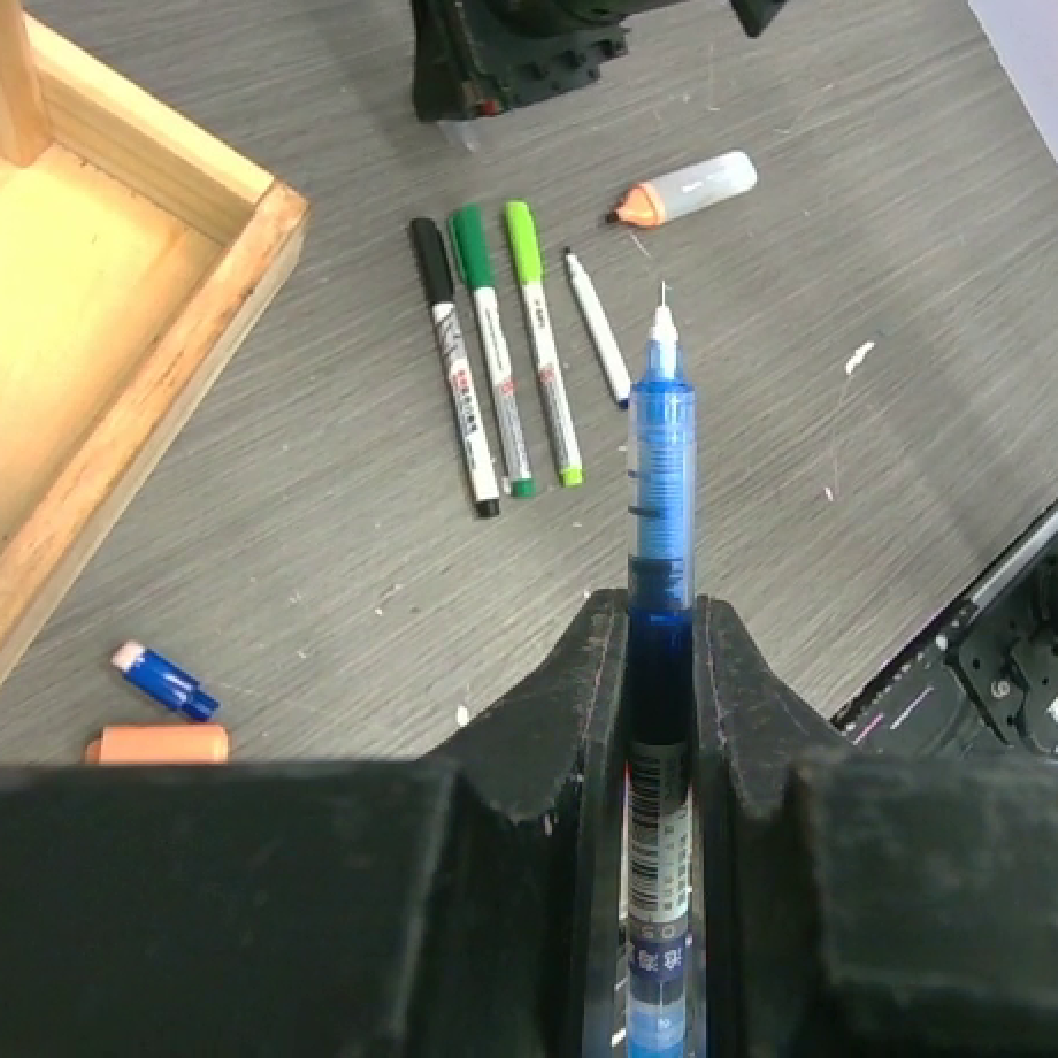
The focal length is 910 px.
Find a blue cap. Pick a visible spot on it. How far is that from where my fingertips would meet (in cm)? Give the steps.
Where the fingertips would meet: pixel (651, 612), depth ≈ 14.9 cm
Blue cap: pixel (166, 681), depth ≈ 32.6 cm
Forward = object depth - fingertip depth = 32.6 - 14.9 = 17.7 cm
Right of the fingertips ≈ -17.9 cm
Down from the fingertips ≈ 4.6 cm
Distance = √(forward² + right² + down²) = √(17.7² + (-17.9)² + 4.6²) = 25.6 cm
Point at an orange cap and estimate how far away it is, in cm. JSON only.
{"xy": [157, 744], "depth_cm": 31.6}
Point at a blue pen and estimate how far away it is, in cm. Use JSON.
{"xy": [661, 438], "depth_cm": 12.4}
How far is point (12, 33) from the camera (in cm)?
28.4
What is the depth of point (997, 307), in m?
0.607
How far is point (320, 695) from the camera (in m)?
0.360
